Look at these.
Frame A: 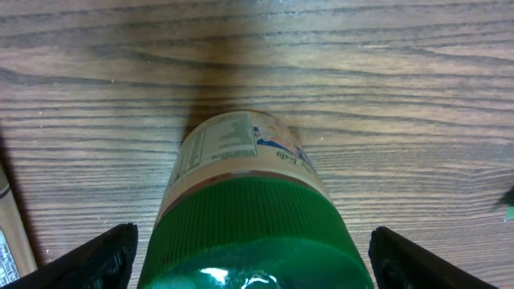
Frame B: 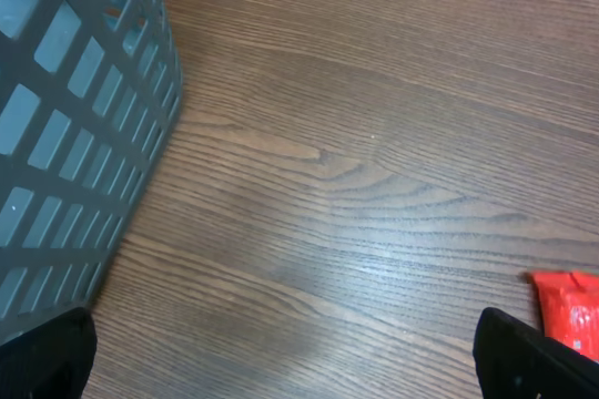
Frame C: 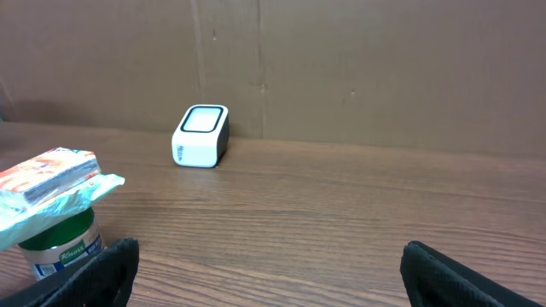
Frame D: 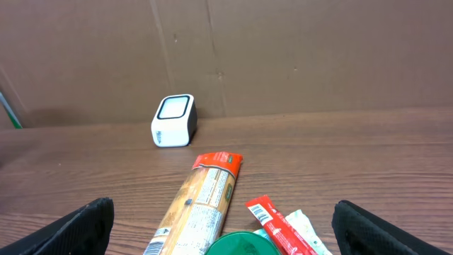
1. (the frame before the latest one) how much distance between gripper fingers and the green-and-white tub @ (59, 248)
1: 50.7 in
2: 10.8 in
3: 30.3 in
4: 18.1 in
2
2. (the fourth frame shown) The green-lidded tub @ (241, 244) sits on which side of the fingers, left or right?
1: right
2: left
1
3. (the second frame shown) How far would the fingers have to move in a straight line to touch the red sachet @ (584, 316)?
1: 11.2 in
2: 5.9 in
1
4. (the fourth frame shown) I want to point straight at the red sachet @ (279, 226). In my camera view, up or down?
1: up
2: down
2
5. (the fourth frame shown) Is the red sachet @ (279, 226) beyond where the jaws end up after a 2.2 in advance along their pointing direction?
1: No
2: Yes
2
